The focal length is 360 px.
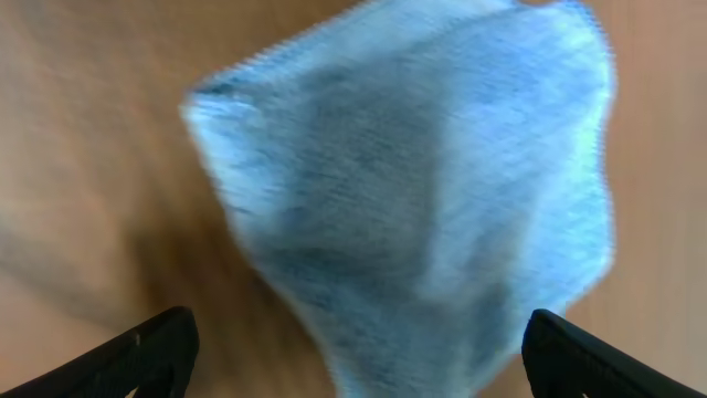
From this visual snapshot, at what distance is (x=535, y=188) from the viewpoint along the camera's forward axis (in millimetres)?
147

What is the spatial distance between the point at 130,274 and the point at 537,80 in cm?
14.8

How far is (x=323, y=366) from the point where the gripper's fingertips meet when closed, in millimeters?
58

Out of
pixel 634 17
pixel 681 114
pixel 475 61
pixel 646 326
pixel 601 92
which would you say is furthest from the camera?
pixel 646 326

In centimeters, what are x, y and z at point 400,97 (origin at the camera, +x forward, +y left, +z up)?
(10.9, -1.4, 3.1)

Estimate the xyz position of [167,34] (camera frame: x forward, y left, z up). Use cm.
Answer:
(9.2, 4.9, 4.3)

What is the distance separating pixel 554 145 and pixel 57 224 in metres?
0.166

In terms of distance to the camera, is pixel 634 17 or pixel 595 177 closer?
pixel 595 177

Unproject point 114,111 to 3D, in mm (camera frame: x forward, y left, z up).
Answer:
(90, 61, 22)

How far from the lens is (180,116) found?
0.098 metres

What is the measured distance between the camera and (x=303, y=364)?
136 mm

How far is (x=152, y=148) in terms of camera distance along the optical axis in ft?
0.315

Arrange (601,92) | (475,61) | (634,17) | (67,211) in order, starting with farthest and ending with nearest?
(634,17) → (601,92) → (475,61) → (67,211)

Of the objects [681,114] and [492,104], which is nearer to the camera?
[492,104]

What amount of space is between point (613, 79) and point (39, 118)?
0.843 ft

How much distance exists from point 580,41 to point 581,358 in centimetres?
12.1

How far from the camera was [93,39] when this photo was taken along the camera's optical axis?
0.085 meters

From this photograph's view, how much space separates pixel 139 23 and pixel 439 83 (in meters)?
0.085

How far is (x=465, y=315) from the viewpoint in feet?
0.489

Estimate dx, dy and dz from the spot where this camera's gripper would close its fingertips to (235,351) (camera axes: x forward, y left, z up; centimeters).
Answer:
(2.6, 4.0, -1.8)

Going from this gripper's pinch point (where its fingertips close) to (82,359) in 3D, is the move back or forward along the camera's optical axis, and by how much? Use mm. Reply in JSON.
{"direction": "back", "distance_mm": 30}

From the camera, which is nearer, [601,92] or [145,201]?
[145,201]

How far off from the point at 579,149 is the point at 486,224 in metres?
0.057

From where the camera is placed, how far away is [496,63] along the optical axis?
123 millimetres

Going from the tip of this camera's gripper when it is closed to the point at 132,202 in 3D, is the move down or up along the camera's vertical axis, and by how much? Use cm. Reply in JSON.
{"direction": "up", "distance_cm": 3.3}

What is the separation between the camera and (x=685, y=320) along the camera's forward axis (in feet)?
1.235

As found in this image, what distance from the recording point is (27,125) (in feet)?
0.270
